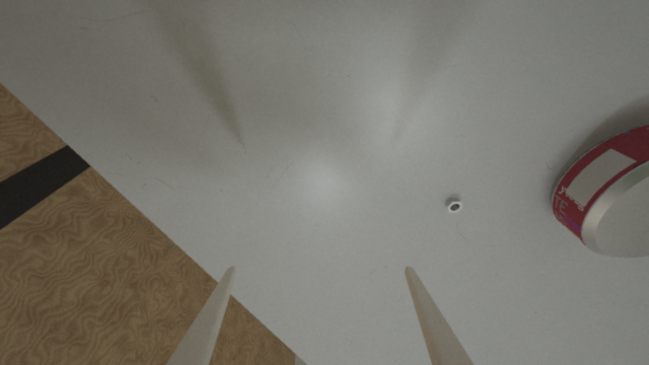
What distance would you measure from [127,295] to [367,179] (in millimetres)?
490

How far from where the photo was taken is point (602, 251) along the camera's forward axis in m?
0.173

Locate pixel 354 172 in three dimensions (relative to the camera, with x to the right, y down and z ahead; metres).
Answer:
(0.020, -0.006, 0.178)

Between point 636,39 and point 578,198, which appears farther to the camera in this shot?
point 578,198

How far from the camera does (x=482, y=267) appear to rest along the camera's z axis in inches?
9.15

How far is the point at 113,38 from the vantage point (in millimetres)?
133

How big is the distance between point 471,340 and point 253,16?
0.366 metres

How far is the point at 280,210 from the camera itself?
195 mm

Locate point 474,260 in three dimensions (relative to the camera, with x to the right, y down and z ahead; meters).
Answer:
(0.126, 0.066, 0.227)

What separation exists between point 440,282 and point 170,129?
24.6 cm

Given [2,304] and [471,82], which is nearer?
[471,82]

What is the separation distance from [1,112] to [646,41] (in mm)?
674

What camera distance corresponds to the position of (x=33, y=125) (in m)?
0.416

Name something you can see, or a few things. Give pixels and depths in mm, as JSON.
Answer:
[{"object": "nut", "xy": [455, 206], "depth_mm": 193}, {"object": "can", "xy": [608, 196], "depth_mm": 151}]

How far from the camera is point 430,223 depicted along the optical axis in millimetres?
204

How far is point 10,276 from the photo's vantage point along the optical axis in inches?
13.13

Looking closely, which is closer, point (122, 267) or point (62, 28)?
point (62, 28)

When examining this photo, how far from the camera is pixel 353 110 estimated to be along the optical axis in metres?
0.155
